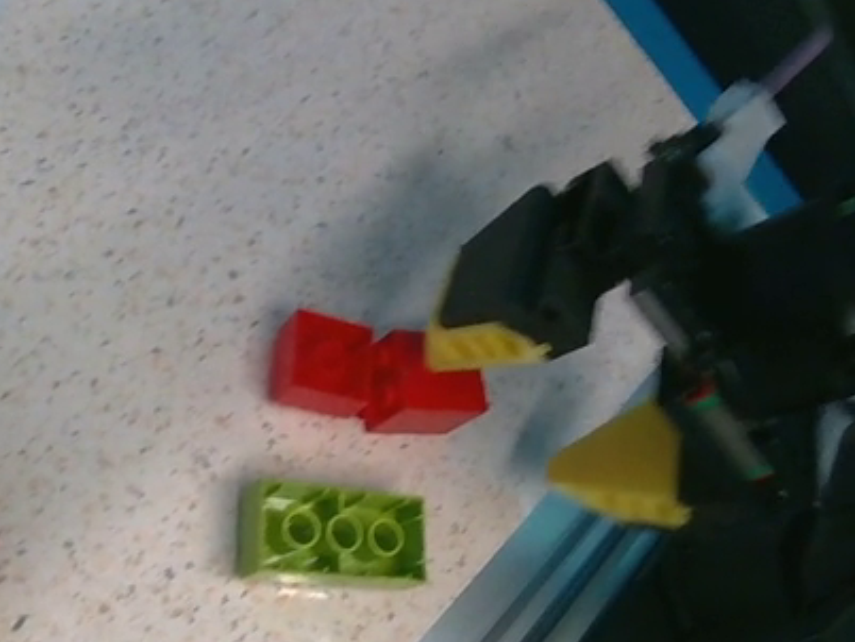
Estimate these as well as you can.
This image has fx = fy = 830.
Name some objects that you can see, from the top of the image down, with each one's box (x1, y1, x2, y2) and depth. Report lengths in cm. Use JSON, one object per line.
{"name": "red toy block", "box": [270, 308, 374, 417], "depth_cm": 30.1}
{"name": "green toy block", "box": [238, 478, 425, 587], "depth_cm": 28.5}

